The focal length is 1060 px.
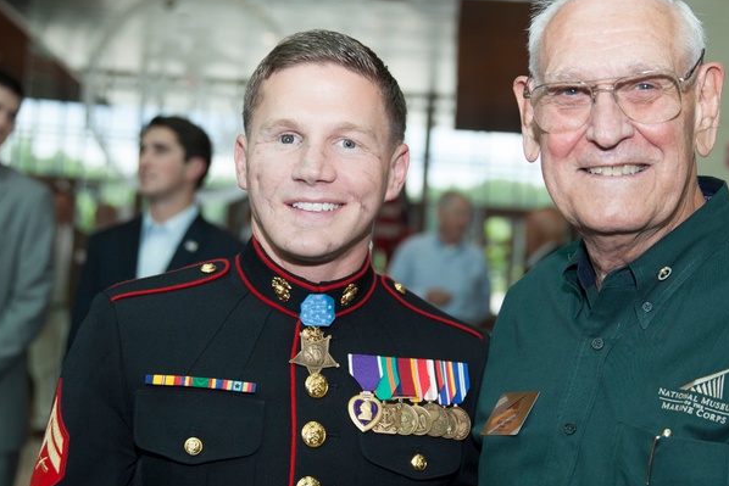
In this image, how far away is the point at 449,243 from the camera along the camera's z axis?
6690 mm

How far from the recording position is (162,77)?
7356mm

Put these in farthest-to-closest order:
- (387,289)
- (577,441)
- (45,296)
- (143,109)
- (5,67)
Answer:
(5,67) → (143,109) → (45,296) → (387,289) → (577,441)

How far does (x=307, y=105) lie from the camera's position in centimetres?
149

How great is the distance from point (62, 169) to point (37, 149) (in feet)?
0.76

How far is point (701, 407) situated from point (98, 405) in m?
0.83

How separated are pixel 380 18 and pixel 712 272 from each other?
7.26 metres

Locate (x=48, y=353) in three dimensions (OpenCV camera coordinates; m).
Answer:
(-2.23, 0.78, 7.48)

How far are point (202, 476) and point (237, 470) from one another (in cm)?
5

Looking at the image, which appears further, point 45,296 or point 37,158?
point 37,158

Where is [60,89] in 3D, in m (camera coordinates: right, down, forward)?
(-2.18, -1.10, 7.62)

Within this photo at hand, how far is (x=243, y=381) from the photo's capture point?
60.5 inches

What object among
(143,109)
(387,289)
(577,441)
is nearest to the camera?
(577,441)

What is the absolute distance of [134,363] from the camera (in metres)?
1.53

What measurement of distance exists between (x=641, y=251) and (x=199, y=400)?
667 millimetres

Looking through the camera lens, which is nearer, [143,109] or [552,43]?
[552,43]

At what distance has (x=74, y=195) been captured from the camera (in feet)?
25.0

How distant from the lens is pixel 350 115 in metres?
1.49

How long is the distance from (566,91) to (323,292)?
47 cm

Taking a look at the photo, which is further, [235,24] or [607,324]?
[235,24]

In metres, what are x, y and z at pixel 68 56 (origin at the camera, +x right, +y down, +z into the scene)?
(-2.19, -1.38, 7.90)

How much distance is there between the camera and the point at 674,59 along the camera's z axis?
57.0 inches

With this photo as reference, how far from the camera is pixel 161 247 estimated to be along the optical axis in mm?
3846
